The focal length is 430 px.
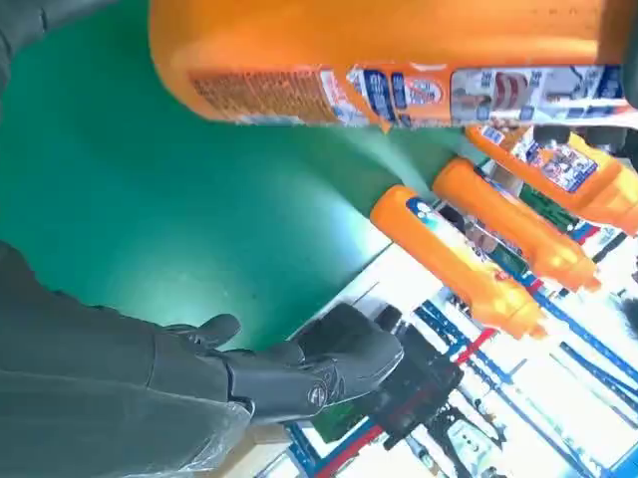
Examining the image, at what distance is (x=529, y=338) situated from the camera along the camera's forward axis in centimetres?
54.7

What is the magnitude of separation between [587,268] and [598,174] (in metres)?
0.133

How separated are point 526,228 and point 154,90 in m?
0.546

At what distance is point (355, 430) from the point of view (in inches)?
92.15

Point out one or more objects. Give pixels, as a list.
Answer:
- bottle (407, 60)

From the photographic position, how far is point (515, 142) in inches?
24.03

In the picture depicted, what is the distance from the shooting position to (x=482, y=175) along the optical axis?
674 millimetres

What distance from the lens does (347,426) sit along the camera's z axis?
2.267 meters

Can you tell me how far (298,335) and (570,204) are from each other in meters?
0.491

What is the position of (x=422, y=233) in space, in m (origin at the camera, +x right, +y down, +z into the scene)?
(0.138, -0.007, 0.592)

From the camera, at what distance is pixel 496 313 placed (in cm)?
55.0

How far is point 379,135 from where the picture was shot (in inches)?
20.45

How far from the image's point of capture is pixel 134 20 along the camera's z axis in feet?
0.798

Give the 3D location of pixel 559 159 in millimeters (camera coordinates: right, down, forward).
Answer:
(313, -104, 579)
